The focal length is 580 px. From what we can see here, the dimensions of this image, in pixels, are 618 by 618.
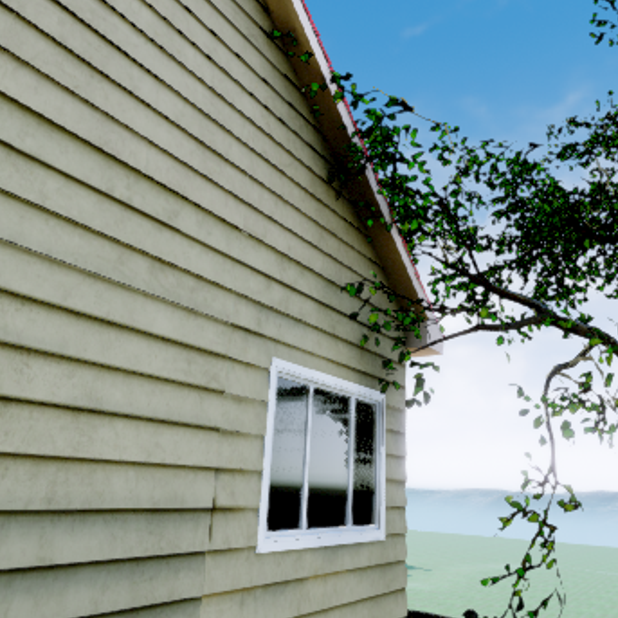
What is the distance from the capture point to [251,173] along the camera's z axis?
467 centimetres

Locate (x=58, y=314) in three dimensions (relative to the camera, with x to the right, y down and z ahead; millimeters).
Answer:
(-1340, 9, 3161)

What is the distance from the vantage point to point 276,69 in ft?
17.0

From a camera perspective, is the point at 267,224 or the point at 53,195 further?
the point at 267,224

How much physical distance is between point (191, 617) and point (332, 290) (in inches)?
114

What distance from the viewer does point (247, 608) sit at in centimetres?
415

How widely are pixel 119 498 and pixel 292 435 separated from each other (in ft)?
5.79

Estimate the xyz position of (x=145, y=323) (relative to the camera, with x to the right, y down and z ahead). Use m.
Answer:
(-1.01, 0.07, 3.63)

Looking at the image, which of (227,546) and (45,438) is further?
(227,546)

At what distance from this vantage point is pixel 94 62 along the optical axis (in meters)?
3.47

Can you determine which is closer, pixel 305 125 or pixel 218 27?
pixel 218 27

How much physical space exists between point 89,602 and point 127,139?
2628 mm

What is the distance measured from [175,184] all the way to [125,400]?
1478 mm

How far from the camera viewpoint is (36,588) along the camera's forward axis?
295 centimetres

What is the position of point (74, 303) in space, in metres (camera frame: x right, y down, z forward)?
(-1.29, -0.05, 3.23)

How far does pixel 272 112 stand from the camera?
5036 millimetres

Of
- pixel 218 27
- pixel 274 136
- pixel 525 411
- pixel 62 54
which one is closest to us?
pixel 62 54

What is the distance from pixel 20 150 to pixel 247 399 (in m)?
2.28

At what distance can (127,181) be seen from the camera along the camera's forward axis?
3.62m

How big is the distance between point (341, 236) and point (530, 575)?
36.9 meters

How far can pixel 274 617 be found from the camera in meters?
4.36

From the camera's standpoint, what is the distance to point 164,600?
11.7 feet

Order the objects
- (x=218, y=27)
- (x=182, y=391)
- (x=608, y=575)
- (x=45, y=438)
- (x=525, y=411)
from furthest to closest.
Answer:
(x=608, y=575)
(x=525, y=411)
(x=218, y=27)
(x=182, y=391)
(x=45, y=438)
